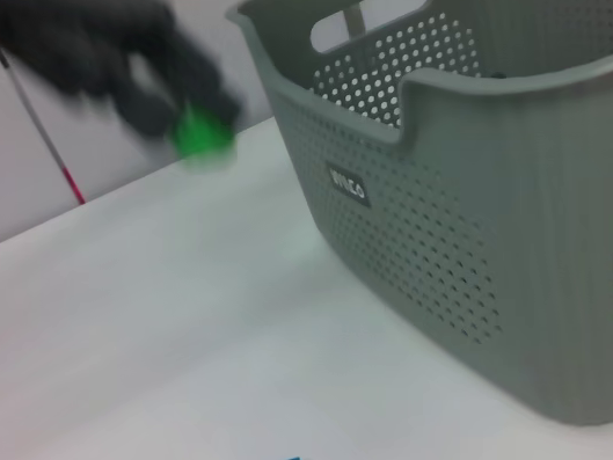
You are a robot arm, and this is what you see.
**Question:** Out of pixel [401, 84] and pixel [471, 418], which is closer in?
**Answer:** pixel [401, 84]

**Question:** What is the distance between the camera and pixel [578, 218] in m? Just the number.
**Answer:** 0.274

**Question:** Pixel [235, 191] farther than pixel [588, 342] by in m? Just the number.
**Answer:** 0.413

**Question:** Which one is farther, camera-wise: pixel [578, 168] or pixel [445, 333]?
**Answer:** pixel [445, 333]

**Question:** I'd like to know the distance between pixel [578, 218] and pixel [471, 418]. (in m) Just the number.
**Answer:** 0.152

